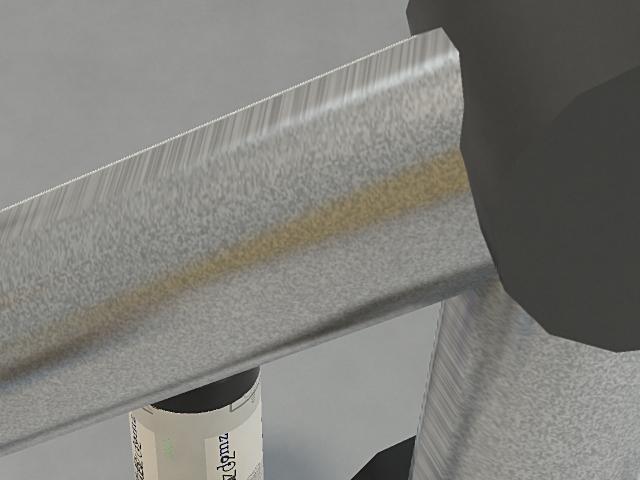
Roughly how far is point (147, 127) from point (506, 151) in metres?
0.77

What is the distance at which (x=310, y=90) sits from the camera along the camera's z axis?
0.57m

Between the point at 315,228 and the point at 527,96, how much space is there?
89mm

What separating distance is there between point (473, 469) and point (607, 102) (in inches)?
6.82

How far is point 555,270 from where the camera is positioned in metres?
0.51

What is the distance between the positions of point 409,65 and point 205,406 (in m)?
0.37

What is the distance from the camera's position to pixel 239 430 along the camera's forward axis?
0.90m

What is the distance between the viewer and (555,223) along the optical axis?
502 mm

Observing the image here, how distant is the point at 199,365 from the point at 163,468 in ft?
1.07

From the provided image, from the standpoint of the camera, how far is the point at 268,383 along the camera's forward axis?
1.04 m

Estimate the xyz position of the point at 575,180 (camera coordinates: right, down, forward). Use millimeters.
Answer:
(71, -16, 494)

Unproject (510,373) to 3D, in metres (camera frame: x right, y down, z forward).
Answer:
(0.061, 0.043, 0.575)

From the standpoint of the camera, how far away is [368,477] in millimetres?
714

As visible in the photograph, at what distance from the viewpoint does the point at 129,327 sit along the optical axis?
581 mm

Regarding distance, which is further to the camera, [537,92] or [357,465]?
[357,465]

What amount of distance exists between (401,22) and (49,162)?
0.994 feet

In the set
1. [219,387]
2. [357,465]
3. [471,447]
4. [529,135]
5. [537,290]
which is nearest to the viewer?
[529,135]

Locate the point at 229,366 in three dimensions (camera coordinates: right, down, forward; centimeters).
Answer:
(-3.0, 4.2, 59.6)

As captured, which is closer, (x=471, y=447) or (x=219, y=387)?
(x=471, y=447)

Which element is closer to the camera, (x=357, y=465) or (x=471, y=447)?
(x=471, y=447)

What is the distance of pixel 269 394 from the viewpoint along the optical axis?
103.4cm

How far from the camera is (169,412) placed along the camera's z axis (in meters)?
0.88

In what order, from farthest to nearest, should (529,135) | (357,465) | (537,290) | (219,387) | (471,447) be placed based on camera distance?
(357,465) → (219,387) → (471,447) → (537,290) → (529,135)
